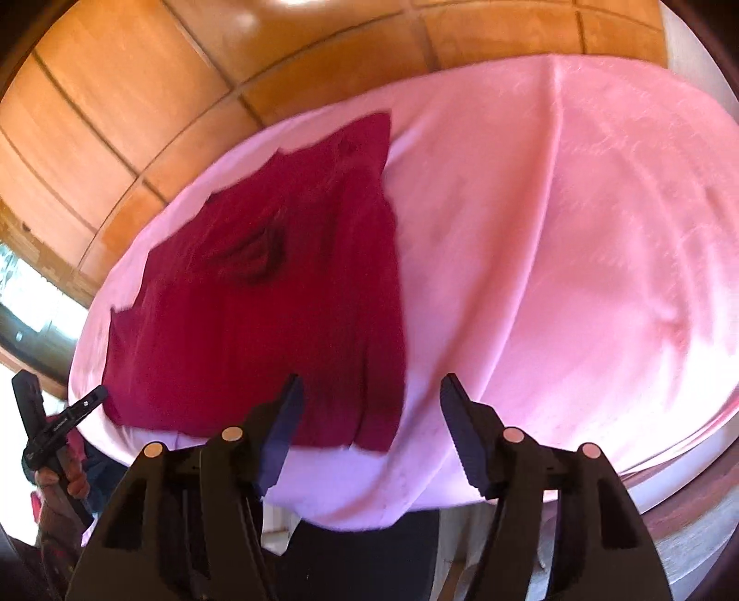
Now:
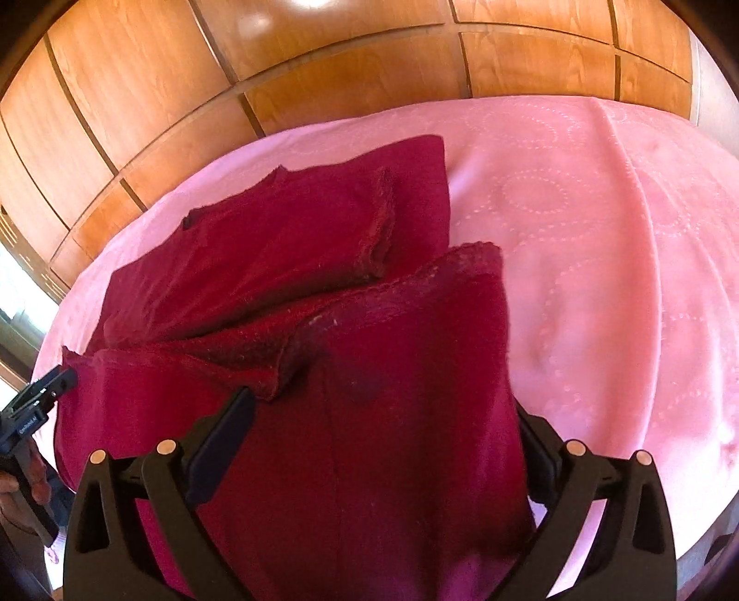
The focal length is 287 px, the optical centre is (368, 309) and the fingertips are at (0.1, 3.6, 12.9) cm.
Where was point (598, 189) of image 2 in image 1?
[523, 129]
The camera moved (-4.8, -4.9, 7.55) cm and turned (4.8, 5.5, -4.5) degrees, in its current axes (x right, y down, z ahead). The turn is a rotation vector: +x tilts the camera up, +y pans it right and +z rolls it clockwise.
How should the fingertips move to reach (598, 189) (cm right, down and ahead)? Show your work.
In image 1: (523, 129)
Lens distortion: too large to triangulate
Depth by eye: about 16.9 cm
Right of the camera: about 19.8 cm
Down from the camera: about -10.2 cm
Offset = (right, down, depth) - fingertips = (19.8, -10.2, 16.9) - (0.1, 3.6, 12.9) = (19.7, -13.8, 4.0) cm
Would the fingertips close on that exact spot? no
